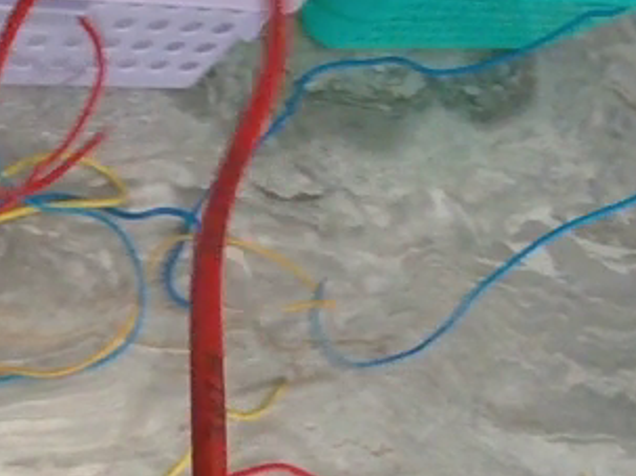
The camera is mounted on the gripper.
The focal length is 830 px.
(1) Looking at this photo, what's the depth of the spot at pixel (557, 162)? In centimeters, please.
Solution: 53.0cm
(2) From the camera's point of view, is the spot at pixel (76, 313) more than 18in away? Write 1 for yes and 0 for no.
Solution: 0
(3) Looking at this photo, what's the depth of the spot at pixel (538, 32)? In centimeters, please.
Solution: 50.3cm
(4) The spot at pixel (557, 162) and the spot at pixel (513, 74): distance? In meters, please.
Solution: 0.061m
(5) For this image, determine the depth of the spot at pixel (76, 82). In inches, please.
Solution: 13.6in
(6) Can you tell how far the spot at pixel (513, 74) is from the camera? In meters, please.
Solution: 0.539m
